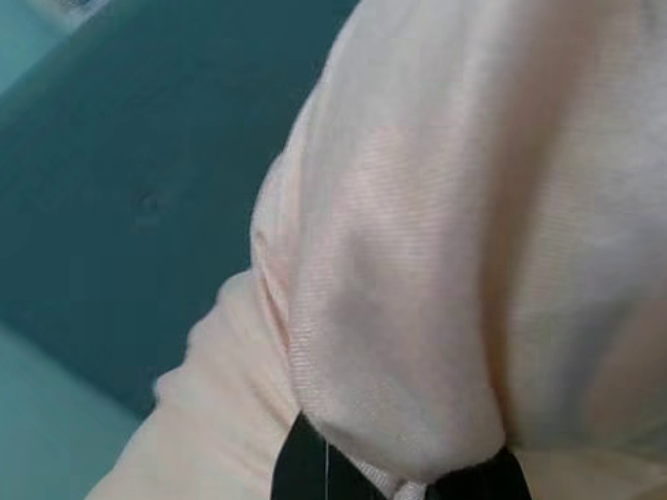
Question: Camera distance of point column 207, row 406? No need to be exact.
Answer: 13 cm.

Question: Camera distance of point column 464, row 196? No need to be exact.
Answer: 6 cm.

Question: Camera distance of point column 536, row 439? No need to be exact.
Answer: 7 cm.

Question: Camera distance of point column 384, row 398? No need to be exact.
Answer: 6 cm.

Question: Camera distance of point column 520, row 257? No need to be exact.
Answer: 6 cm.

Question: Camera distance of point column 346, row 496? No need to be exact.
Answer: 7 cm.

